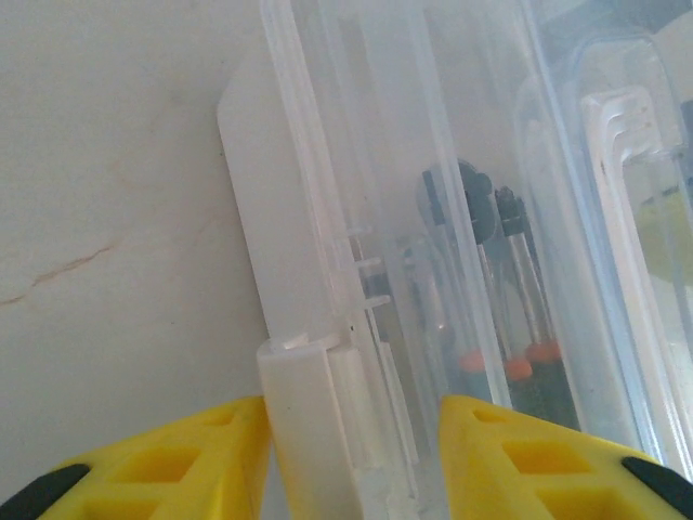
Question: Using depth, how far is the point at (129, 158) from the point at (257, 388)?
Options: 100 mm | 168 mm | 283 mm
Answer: 100 mm

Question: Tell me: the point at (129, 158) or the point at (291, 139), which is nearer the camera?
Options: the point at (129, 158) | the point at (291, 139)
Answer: the point at (291, 139)

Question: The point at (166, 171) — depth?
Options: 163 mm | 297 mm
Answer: 163 mm

